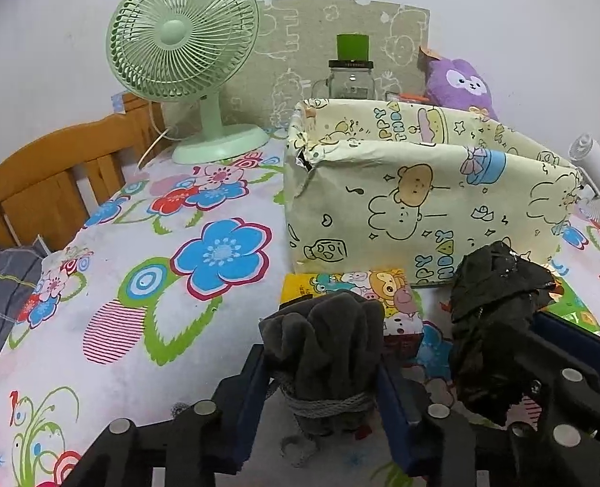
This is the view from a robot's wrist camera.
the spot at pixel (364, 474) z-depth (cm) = 9.4
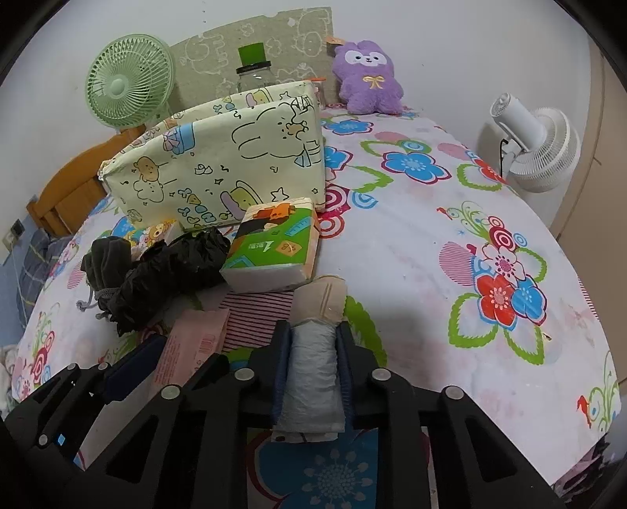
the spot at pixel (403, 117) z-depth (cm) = 37.9
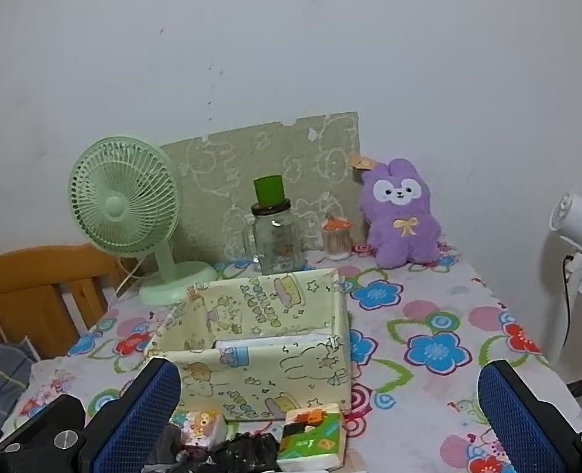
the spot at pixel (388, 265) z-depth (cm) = 62.0
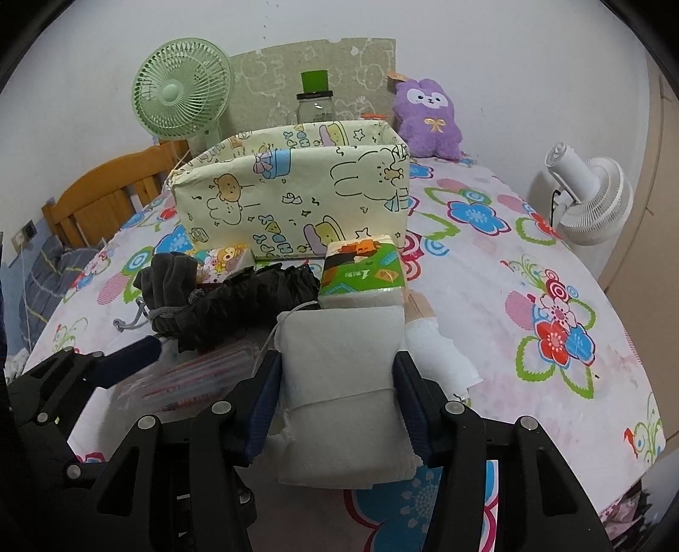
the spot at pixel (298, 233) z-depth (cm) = 20.5
